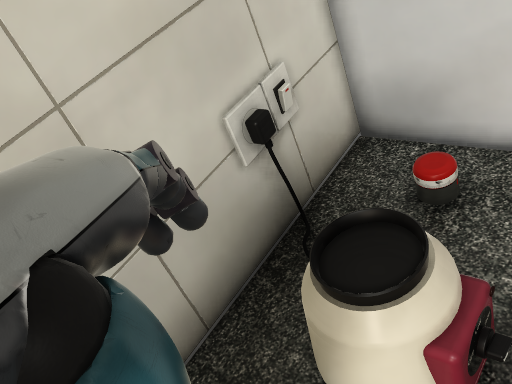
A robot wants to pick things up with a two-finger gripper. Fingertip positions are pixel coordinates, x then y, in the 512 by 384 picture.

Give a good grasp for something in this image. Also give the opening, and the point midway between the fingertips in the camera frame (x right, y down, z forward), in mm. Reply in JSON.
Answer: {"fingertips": [[407, 182], [466, 174]], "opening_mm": 84, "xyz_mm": [269, -20, 731]}

